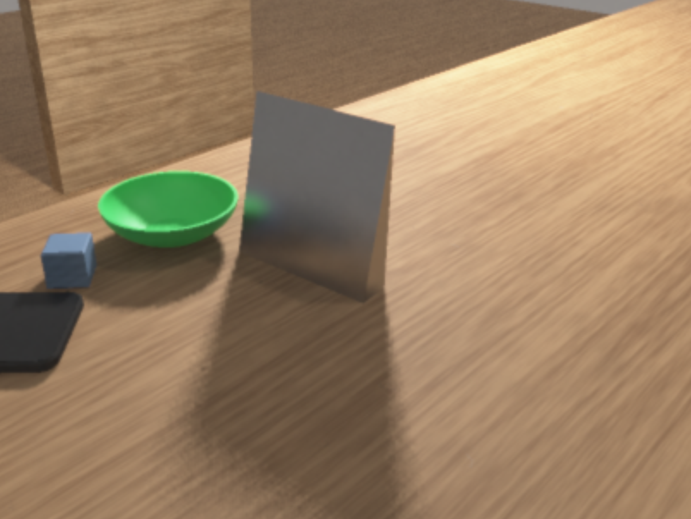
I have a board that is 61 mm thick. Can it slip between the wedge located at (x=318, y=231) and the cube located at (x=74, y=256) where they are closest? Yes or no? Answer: yes
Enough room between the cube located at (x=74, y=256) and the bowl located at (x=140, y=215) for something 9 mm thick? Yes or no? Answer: yes
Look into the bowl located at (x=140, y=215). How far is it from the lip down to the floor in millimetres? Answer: 28 mm
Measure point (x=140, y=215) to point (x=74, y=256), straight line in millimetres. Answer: 95 mm
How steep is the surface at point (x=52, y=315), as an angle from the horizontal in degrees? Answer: 0 deg
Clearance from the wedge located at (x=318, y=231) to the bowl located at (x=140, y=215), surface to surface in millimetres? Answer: 9 mm
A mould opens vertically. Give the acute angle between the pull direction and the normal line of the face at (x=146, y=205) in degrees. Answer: 38 deg
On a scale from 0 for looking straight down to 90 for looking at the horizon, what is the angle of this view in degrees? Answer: 59 deg
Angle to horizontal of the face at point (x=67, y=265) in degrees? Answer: 90 deg
